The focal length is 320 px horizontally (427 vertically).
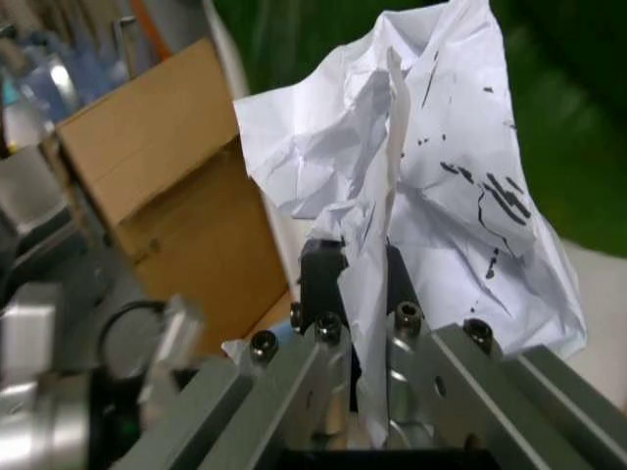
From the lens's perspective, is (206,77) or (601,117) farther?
(206,77)

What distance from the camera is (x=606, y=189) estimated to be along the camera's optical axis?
220 millimetres

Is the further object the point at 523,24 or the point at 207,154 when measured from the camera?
the point at 207,154

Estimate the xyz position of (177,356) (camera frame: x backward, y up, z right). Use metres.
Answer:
(-0.277, -0.076, -0.115)

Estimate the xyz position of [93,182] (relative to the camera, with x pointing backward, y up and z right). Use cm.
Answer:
(-58.9, 8.0, -40.4)

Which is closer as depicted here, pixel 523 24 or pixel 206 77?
pixel 523 24

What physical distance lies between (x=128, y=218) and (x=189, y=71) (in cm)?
27.1

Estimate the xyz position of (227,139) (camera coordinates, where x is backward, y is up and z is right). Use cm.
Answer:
(-70.3, 16.6, -18.3)

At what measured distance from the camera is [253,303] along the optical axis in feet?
2.977

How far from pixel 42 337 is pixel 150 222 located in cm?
50.3

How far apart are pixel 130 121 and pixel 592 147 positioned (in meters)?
0.705

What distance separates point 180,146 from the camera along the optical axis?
66.8 cm

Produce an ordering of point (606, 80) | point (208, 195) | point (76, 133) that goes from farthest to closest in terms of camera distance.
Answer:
point (208, 195) > point (76, 133) > point (606, 80)

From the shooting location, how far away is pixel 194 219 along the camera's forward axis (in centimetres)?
76.7

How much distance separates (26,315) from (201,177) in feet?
1.806

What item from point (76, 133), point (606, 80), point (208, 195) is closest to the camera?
point (606, 80)

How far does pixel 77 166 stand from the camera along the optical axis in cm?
57.9

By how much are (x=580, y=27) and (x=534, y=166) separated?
0.070 meters

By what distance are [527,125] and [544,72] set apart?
0.028 meters

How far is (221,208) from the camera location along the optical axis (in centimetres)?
80.1

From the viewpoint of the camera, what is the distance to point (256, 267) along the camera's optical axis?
0.891 metres

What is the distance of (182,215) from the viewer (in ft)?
2.459

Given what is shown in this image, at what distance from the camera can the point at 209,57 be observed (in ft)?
2.330
